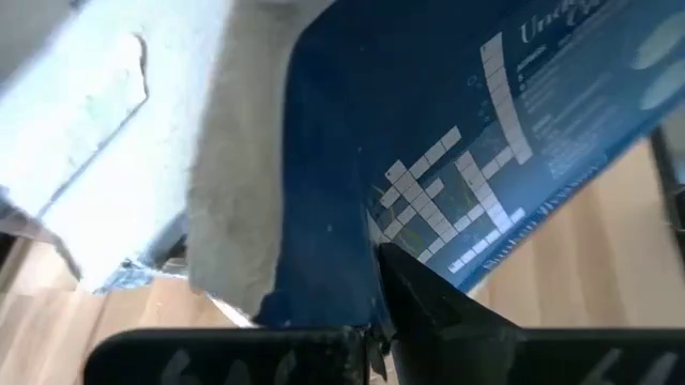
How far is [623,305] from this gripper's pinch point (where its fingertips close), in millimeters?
343

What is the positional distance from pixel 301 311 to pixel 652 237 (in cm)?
42.0

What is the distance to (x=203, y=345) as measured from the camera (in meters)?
0.04

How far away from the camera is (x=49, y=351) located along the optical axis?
0.34 m

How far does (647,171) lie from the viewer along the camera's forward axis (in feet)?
1.21

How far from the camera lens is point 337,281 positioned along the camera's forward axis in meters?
0.08

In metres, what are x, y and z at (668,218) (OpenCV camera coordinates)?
(0.319, 0.023, 0.338)

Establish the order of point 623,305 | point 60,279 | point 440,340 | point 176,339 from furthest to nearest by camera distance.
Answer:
point 60,279
point 623,305
point 440,340
point 176,339

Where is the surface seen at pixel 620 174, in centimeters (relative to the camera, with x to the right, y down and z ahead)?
(29.7, -2.3, 37.1)

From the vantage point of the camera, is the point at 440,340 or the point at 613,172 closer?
the point at 440,340

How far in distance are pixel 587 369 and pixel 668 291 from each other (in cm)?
41.1

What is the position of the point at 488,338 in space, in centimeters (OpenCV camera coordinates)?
(1.7, 1.7, 4.1)

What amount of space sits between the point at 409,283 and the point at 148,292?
0.36 metres

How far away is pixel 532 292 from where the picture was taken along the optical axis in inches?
13.14

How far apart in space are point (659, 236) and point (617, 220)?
0.130ft

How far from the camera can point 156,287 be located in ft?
1.17

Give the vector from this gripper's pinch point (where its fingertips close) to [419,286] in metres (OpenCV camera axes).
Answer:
(0.006, 0.000, -0.035)

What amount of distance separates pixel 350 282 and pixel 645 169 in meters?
0.44

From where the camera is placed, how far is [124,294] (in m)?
0.36

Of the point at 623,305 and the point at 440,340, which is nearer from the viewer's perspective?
the point at 440,340

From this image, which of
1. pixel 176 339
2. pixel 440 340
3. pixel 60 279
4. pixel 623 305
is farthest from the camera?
pixel 60 279

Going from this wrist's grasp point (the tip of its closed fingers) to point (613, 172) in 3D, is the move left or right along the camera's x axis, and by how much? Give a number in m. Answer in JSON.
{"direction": "right", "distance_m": 0.281}

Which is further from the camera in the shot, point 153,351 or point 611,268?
point 611,268

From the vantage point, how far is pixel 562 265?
1.124 feet

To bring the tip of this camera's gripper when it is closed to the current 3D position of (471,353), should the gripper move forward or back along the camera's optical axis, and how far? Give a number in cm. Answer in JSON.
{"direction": "back", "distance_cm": 6.4}

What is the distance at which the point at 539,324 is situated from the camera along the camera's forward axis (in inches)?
12.70

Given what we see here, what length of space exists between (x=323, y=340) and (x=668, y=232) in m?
0.45
